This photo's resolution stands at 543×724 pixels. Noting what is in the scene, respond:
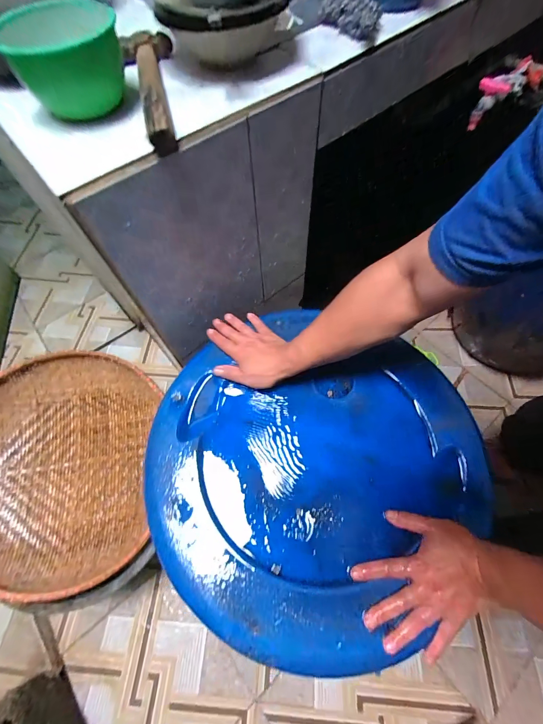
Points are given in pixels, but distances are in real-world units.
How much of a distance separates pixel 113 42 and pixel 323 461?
1.960 feet

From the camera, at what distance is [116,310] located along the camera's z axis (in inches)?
53.60

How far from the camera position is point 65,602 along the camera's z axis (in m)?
0.644

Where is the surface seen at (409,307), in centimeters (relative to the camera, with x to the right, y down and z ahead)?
(16.4, -6.5, 36.5)

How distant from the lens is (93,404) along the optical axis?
2.806ft

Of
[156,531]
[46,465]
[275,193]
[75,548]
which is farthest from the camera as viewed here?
[46,465]

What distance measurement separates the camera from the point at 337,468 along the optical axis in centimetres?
48.7

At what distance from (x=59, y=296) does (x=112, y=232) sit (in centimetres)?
122.5

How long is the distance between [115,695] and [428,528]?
3.124 ft

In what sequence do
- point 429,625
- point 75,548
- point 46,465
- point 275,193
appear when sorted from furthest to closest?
point 46,465
point 75,548
point 275,193
point 429,625

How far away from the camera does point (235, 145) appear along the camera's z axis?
16.60 inches

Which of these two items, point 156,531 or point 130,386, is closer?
point 156,531

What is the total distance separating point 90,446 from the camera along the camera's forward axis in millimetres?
832

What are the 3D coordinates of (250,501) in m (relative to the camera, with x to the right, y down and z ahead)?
(-0.031, 0.209, 0.459)

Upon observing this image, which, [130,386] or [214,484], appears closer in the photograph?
[214,484]

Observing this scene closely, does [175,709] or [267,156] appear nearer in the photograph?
[267,156]

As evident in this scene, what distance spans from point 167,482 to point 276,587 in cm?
20.8

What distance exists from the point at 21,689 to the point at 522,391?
166.3 cm

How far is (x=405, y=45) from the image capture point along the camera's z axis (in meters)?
0.496

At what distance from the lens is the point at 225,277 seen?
1.975 ft

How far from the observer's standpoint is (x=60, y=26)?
0.350m

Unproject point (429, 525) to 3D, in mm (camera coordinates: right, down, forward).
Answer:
(209, 216, 407)

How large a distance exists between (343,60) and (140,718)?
142.5 centimetres
